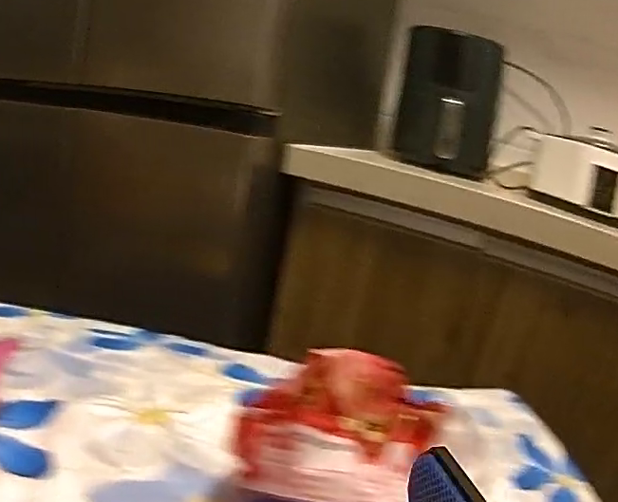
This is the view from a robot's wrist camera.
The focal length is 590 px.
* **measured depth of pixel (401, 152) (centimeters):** 121.2
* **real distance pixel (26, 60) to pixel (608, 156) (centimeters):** 112.3
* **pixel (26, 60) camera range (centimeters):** 98.5
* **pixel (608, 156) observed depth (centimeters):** 98.4
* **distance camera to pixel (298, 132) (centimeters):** 98.0
